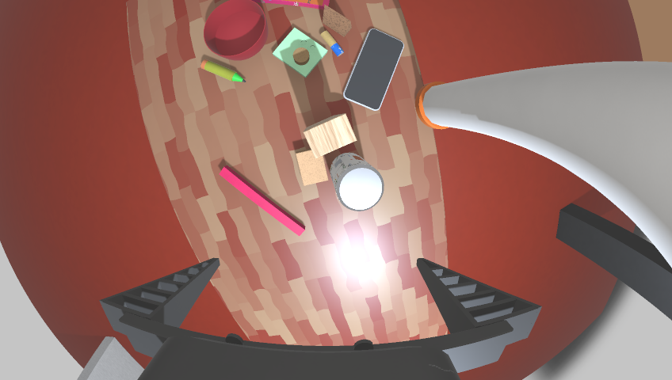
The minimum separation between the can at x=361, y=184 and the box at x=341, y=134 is 3 cm.
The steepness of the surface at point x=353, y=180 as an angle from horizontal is 0 degrees.
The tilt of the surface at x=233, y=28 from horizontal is 0 degrees.
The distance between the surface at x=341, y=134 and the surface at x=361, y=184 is 8 cm.
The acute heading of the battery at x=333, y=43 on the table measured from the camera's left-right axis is 53 degrees.
